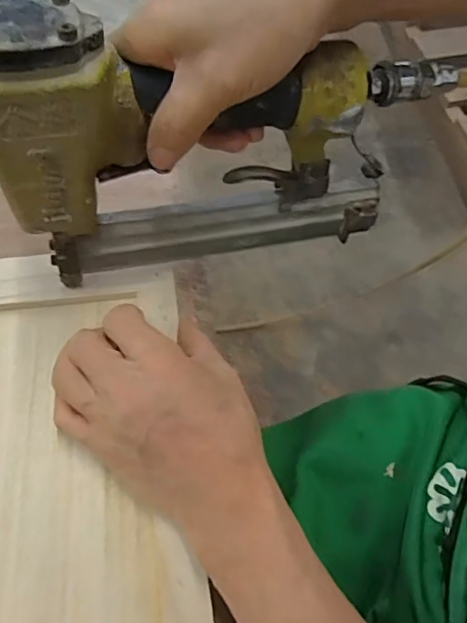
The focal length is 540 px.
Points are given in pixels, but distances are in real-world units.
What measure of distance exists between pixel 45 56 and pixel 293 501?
28.2cm

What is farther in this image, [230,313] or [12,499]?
[230,313]

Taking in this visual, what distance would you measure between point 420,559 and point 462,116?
1.206 metres

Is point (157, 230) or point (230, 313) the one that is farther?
point (230, 313)

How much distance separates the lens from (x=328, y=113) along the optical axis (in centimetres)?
27.1

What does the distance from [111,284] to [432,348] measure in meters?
0.914

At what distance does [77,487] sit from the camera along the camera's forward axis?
0.308 m

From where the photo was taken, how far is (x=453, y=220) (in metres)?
1.258

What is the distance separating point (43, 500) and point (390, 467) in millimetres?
208

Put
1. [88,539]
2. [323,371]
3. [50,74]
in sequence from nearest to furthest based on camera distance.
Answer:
[50,74], [88,539], [323,371]

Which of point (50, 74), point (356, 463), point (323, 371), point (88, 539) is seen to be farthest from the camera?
point (323, 371)

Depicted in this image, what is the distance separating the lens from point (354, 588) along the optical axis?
13.25 inches

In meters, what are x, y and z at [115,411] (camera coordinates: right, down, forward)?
(-0.060, 0.050, 0.276)

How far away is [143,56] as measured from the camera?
23.8cm

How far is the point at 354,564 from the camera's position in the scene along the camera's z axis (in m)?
0.340

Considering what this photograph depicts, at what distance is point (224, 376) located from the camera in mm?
300

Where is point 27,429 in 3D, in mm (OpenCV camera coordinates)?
(-122, 69, 319)

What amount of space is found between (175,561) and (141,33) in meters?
0.259

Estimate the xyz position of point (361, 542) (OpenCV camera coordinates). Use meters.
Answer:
(0.076, 0.138, 0.343)

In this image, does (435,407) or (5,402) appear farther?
(435,407)

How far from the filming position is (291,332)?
1080 mm

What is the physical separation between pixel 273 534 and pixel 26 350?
18.9cm

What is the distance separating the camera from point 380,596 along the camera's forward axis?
1.103 ft
